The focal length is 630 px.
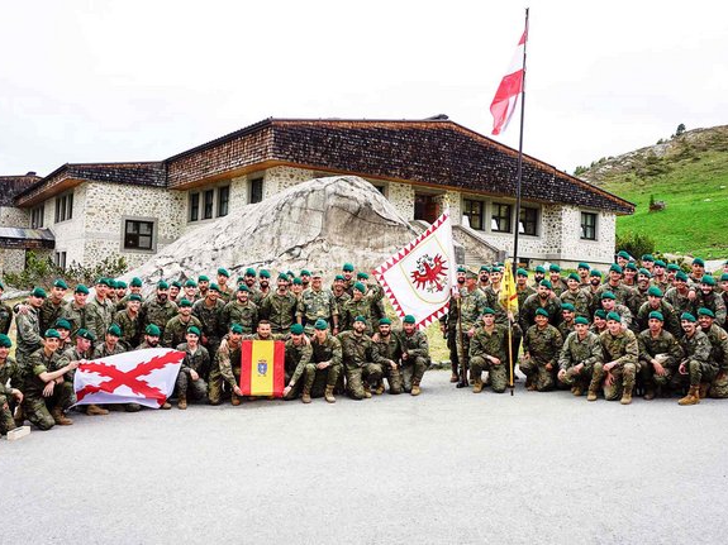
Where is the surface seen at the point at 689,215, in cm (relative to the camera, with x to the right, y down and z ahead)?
(2624, -460, 5062)

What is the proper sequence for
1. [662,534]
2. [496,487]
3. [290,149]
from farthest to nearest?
[290,149] > [496,487] > [662,534]

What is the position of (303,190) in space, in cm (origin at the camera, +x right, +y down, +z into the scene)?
(-162, -220, 1672)

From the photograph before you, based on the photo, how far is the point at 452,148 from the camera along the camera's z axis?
93.6ft

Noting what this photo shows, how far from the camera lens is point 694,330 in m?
9.14

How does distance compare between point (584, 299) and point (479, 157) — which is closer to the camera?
point (584, 299)

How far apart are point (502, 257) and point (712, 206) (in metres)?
35.4

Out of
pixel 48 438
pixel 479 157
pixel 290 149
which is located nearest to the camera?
pixel 48 438

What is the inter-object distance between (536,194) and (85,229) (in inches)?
831

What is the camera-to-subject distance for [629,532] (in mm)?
4332

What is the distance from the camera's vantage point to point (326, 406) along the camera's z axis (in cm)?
894

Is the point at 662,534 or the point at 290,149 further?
the point at 290,149

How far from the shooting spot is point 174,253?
56.7 ft

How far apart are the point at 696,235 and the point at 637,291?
126ft

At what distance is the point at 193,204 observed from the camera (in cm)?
3058

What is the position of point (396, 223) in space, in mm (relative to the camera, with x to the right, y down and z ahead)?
(934, -1405, 17830)

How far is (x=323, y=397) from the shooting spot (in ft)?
31.6

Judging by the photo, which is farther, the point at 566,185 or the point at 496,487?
the point at 566,185

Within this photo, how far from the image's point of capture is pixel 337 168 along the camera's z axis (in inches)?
988

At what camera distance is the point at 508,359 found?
11.0 metres

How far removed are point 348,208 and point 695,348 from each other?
9870mm

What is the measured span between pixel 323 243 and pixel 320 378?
7.10 metres

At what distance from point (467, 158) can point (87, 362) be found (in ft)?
75.5
